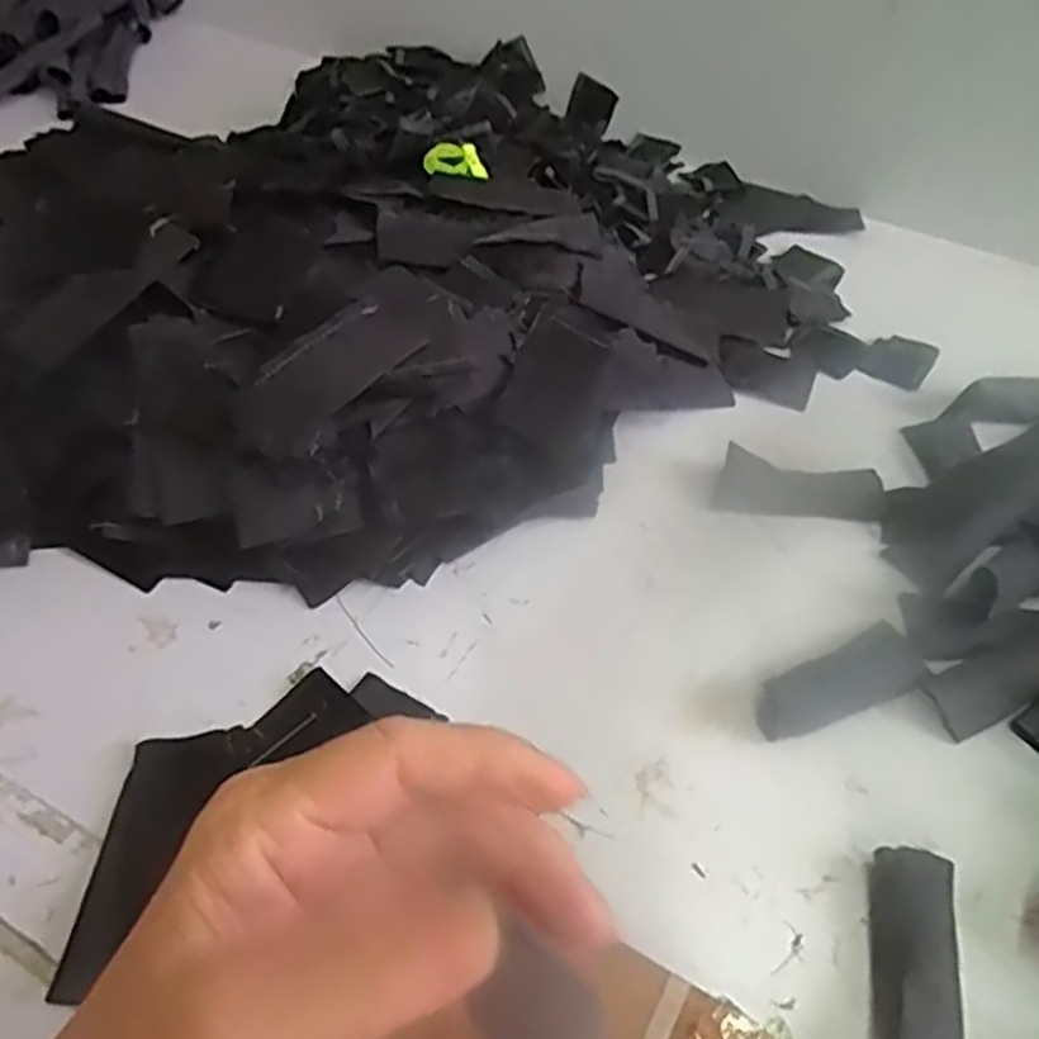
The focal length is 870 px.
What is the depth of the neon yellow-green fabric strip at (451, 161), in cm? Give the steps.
Edge pixels: (422, 163), (486, 169)
Actual span ~ 5.3 cm
Span in pixels = sqrt((486 - 422)**2 + (169 - 163)**2) = 64 px
Distance from the camera = focal length * actual span / span in pixels = 870 * 5.3 / 64 = 72.0 cm
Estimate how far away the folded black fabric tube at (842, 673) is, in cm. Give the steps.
Edge pixels: (758, 727), (911, 647)
Actual span ~ 9.4 cm
Span in pixels = sqrt((911 - 758)**2 + (727 - 647)**2) = 173 px
Distance from the camera = focal length * actual span / span in pixels = 870 * 9.4 / 173 = 47.3 cm
